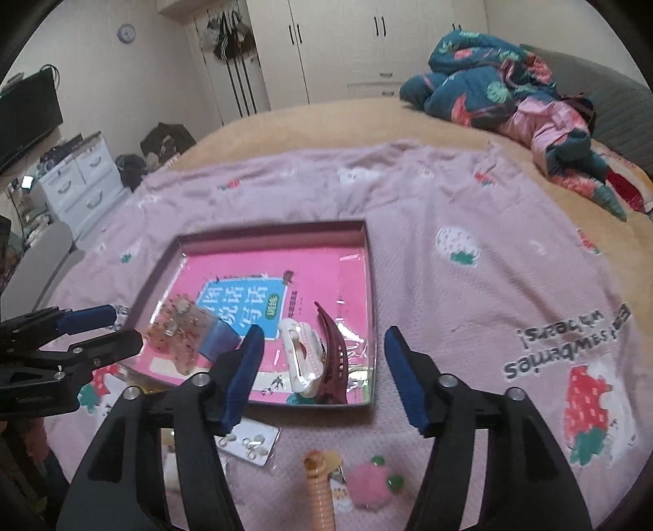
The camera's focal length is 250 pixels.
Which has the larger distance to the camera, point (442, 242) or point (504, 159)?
Point (504, 159)
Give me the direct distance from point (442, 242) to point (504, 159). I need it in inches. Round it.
15 in
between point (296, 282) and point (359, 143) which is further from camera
Point (359, 143)
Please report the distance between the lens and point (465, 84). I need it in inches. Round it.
27 in
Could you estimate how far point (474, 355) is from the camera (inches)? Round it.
8 in
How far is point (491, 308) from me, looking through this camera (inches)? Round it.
9 in
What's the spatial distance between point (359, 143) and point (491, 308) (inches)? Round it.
23 in
